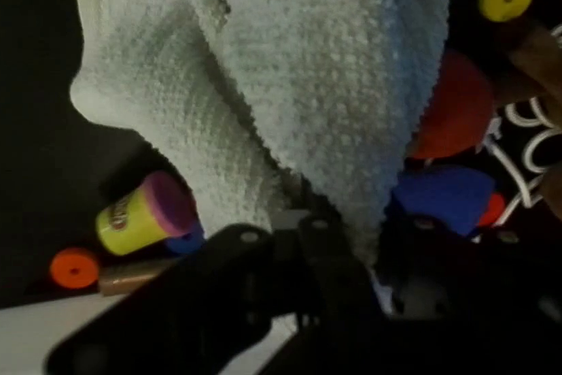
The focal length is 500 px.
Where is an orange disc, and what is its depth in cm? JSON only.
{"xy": [73, 269], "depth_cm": 40.9}
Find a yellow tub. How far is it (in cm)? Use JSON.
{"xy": [128, 226], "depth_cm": 35.4}
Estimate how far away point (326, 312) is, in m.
0.088
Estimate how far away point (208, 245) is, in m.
0.116
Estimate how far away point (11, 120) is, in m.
0.343
